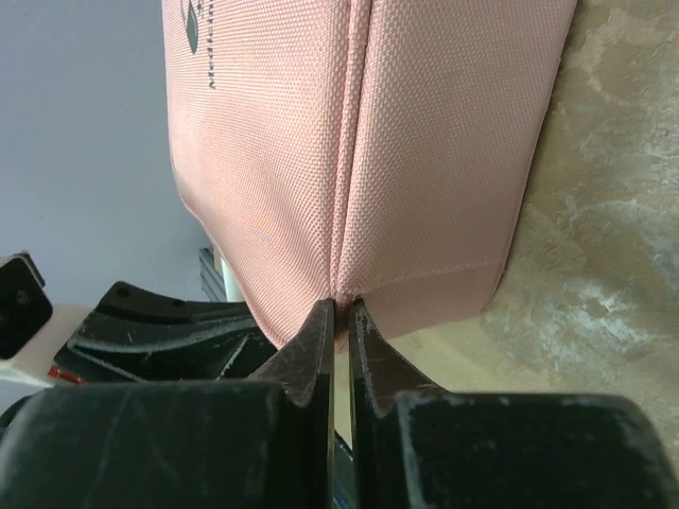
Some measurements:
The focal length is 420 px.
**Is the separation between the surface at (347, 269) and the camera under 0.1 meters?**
No

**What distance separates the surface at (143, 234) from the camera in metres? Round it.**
Roughly 0.64 meters.

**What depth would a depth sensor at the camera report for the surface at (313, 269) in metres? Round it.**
I'd estimate 0.14 meters.

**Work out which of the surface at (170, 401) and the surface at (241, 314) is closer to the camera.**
The surface at (170, 401) is nearer the lens.

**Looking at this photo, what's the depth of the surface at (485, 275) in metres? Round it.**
0.18 meters, roughly.

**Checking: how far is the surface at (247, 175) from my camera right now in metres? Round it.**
Roughly 0.17 meters.

